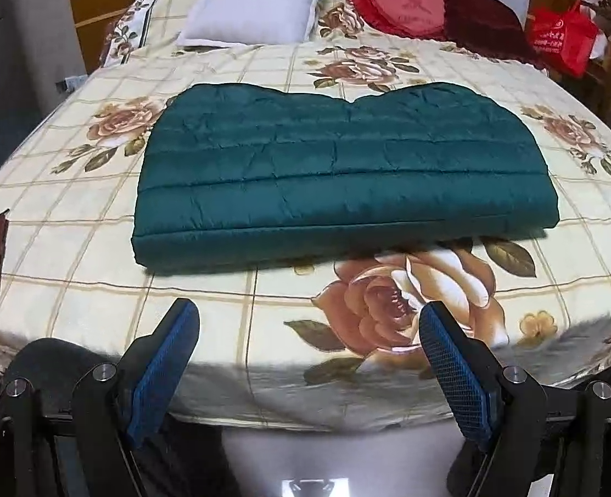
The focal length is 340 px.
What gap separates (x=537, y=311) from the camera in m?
0.28

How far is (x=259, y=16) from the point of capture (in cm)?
80.9

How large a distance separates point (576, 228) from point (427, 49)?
0.80 meters

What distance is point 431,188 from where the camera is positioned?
0.971ft

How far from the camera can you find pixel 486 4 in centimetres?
100.0

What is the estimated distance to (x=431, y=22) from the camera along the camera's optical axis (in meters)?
1.00

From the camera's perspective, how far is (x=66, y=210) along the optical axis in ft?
1.28

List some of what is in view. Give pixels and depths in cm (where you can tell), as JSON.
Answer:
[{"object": "red heart cushion", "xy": [404, 2], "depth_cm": 99.0}, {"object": "floral bed sheet", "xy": [203, 302]}, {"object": "maroon cushion", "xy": [489, 16], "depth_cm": 101.3}, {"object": "white pillow", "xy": [258, 2], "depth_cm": 80.1}]

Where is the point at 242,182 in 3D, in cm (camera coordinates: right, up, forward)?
(-5.7, 5.9, 30.0)

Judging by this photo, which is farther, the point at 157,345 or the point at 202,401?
the point at 202,401

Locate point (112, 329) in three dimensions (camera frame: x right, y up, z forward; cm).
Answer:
(-18.3, -8.1, 28.1)

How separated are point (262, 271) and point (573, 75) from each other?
4.787ft

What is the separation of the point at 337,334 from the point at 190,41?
934mm

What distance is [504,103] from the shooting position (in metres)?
0.59

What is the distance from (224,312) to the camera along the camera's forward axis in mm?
298

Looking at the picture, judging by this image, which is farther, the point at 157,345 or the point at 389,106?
the point at 389,106

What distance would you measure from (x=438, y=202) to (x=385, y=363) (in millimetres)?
153

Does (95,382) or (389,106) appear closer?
(95,382)
